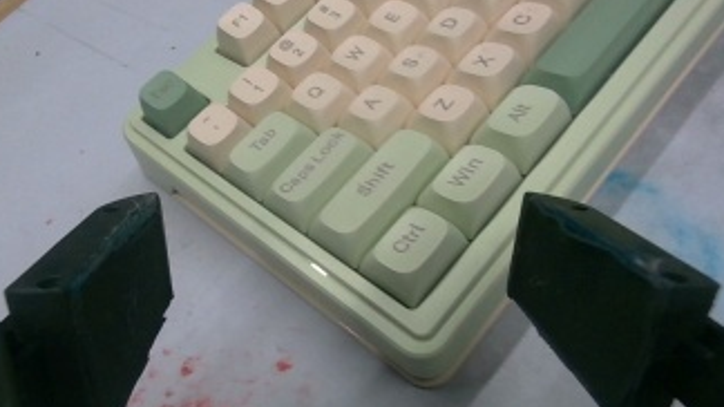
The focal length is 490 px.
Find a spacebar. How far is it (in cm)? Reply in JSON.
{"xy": [588, 48], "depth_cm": 13.2}
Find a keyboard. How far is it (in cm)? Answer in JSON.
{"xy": [369, 112], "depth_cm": 14.1}
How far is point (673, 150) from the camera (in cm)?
13.9
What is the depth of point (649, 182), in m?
0.14
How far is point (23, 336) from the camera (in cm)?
7.2
